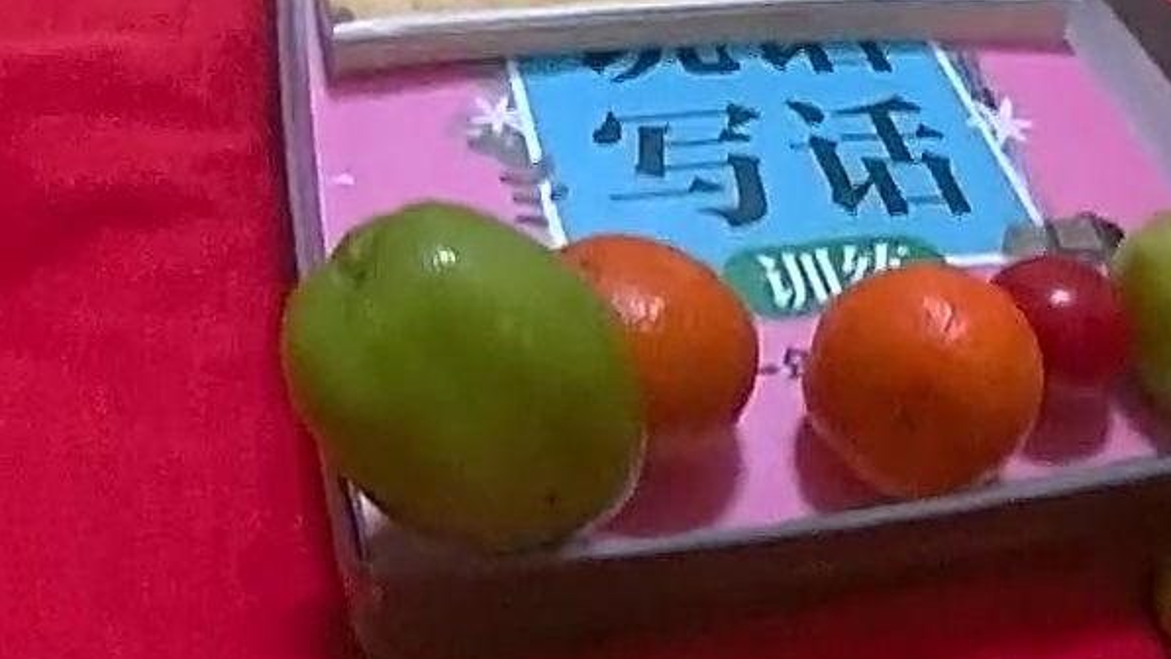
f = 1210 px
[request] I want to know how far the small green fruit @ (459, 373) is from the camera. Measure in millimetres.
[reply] 146
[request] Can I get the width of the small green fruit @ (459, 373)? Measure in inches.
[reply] 2.0
